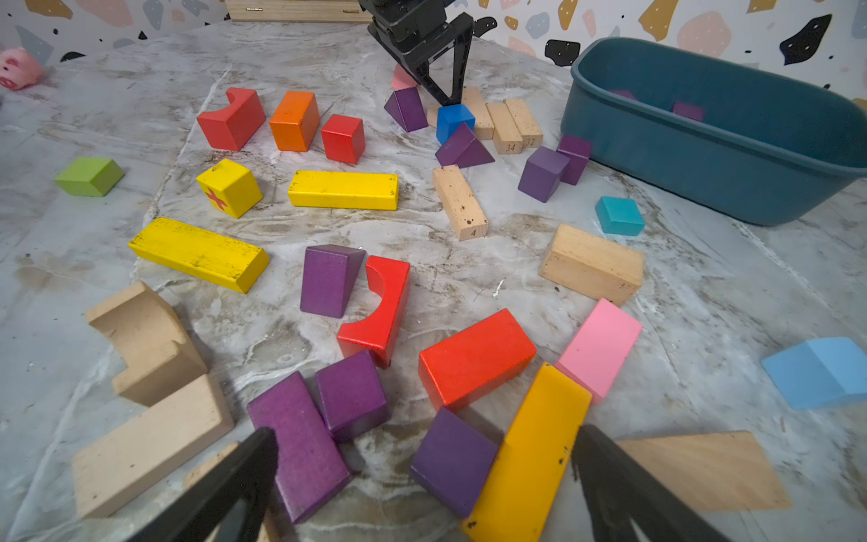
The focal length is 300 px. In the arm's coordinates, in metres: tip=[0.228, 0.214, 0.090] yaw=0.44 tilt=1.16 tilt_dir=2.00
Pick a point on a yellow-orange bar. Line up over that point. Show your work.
Yellow-orange bar: pixel (529, 451)
Where the gripper would land: (425, 469)
Gap right in the image ≈ 0.051 m
Gap up in the image ≈ 0.009 m
Image right, in the arm's axes = (cos(yaw), sin(yaw)) = (cos(0.44), sin(0.44)) = (0.905, 0.426)
Image up, in the arm's axes = (-sin(yaw), cos(yaw)) = (-0.426, 0.905)
Move = gap right * image right + gap up * image up = 0.051 * (0.905, 0.426) + 0.009 * (-0.426, 0.905) = (0.042, 0.030) m
Target = tip + move = (0.228, 0.214) + (0.042, 0.030) = (0.270, 0.244) m
Distance to move = sqrt(0.042^2 + 0.030^2) = 0.052 m
Lined up before moving (within 0.02 m)? 0.052 >= 0.02, so no
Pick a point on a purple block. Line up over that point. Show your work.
Purple block: pixel (453, 462)
Where the gripper would land: (425, 469)
Gap right in the image ≈ 0.012 m
Gap up in the image ≈ 0.002 m
Image right, in the arm's axes = (cos(yaw), sin(yaw)) = (cos(0.44), sin(0.44)) = (0.905, 0.426)
Image up, in the arm's axes = (-sin(yaw), cos(yaw)) = (-0.426, 0.905)
Move = gap right * image right + gap up * image up = 0.012 * (0.905, 0.426) + 0.002 * (-0.426, 0.905) = (0.010, 0.007) m
Target = tip + move = (0.228, 0.214) + (0.010, 0.007) = (0.238, 0.221) m
Distance to move = sqrt(0.010^2 + 0.007^2) = 0.012 m
Lined up before moving (within 0.02 m)? 0.012 < 0.02, so yes
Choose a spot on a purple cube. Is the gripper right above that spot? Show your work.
Purple cube: pixel (351, 393)
Where the gripper would land: (425, 469)
Gap right in the image ≈ -0.036 m
Gap up in the image ≈ 0.028 m
Image right, in the arm's axes = (cos(yaw), sin(yaw)) = (cos(0.44), sin(0.44)) = (0.905, 0.426)
Image up, in the arm's axes = (-sin(yaw), cos(yaw)) = (-0.426, 0.905)
Move = gap right * image right + gap up * image up = -0.036 * (0.905, 0.426) + 0.028 * (-0.426, 0.905) = (-0.045, 0.010) m
Target = tip + move = (0.228, 0.214) + (-0.045, 0.010) = (0.183, 0.224) m
Distance to move = sqrt((-0.045)^2 + 0.010^2) = 0.046 m
Lined up (within 0.02 m)? 0.046 >= 0.02, so no
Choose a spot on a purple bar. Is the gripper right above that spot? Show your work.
Purple bar: pixel (299, 445)
Where the gripper would land: (425, 469)
Gap right in the image ≈ -0.061 m
Gap up in the image ≈ 0.010 m
Image right, in the arm's axes = (cos(yaw), sin(yaw)) = (cos(0.44), sin(0.44)) = (0.905, 0.426)
Image up, in the arm's axes = (-sin(yaw), cos(yaw)) = (-0.426, 0.905)
Move = gap right * image right + gap up * image up = -0.061 * (0.905, 0.426) + 0.010 * (-0.426, 0.905) = (-0.059, -0.017) m
Target = tip + move = (0.228, 0.214) + (-0.059, -0.017) = (0.169, 0.197) m
Distance to move = sqrt((-0.059)^2 + (-0.017)^2) = 0.061 m
Lined up (within 0.02 m)? 0.061 >= 0.02, so no
